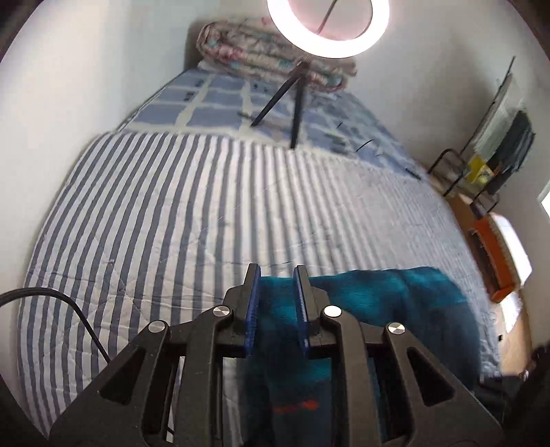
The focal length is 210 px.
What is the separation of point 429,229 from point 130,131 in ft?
2.552

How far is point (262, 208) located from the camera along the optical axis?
32.6cm

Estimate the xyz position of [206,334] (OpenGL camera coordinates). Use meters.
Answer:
(-0.024, -0.039, -0.063)

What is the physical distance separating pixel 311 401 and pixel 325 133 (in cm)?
67.8

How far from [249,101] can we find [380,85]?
116.8 cm

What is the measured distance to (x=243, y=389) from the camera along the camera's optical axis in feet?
0.526

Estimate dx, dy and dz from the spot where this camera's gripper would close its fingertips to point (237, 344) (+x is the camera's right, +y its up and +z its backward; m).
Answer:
(-0.013, -0.009, 0.067)

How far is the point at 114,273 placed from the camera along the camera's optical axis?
0.618 ft

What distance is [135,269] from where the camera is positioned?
204 millimetres

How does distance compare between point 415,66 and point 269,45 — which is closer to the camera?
point 269,45

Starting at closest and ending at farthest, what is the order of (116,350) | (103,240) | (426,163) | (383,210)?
1. (116,350)
2. (103,240)
3. (383,210)
4. (426,163)

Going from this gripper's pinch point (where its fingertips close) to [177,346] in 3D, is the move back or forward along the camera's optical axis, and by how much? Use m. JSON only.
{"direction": "back", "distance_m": 0.069}

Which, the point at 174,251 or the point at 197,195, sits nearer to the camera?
the point at 174,251

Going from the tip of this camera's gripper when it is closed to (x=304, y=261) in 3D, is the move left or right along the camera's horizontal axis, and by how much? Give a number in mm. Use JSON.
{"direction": "right", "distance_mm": 39}

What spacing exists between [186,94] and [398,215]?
710 mm

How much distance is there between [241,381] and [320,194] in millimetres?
332

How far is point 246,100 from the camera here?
2.030 ft

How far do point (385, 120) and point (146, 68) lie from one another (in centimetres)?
165.4

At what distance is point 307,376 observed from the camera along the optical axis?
127mm

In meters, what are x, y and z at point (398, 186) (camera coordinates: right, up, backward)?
(0.350, 0.094, -0.527)

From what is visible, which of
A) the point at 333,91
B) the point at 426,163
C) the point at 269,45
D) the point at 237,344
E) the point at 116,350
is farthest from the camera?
the point at 426,163

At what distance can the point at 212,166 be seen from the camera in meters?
0.356

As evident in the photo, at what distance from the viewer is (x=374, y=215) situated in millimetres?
404

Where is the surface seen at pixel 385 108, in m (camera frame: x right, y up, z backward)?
(0.857, 0.866, -1.328)

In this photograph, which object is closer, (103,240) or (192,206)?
(103,240)

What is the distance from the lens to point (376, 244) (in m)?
0.353

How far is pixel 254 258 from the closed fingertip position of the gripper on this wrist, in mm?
141
